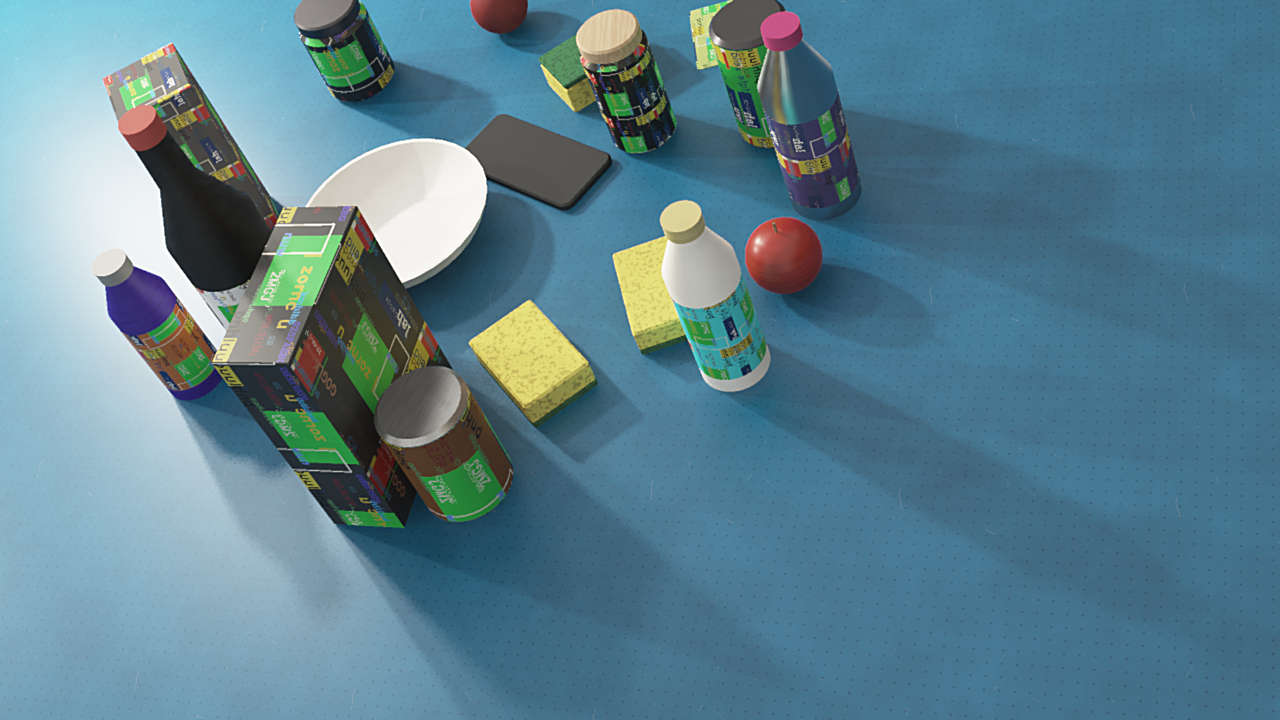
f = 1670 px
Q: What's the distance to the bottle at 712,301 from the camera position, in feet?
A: about 4.0 feet
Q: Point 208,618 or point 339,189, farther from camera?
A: point 339,189
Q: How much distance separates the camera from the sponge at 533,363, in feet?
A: about 4.4 feet
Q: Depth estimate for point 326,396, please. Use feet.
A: about 3.9 feet
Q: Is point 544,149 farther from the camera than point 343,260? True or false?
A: true
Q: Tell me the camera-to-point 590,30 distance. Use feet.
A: about 4.7 feet
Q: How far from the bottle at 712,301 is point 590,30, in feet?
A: about 1.1 feet
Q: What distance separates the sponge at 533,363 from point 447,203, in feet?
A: about 0.8 feet
